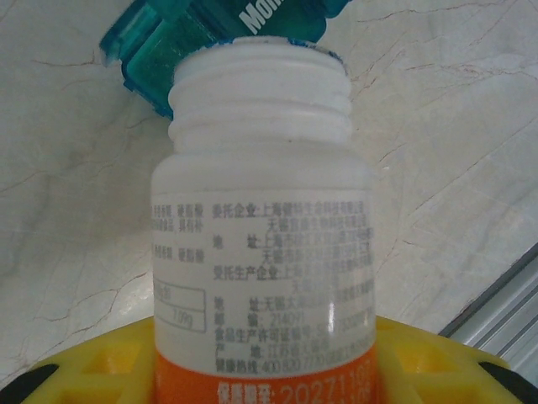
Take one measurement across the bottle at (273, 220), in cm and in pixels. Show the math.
True size ~ 4.0 cm
Endpoints: (153, 224), (369, 218)
Size in the image = sqrt((369 - 153)**2 + (224 - 218)**2) = 216 px
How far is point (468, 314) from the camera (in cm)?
22.1
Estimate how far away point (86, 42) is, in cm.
10.1
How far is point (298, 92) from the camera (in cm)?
5.5
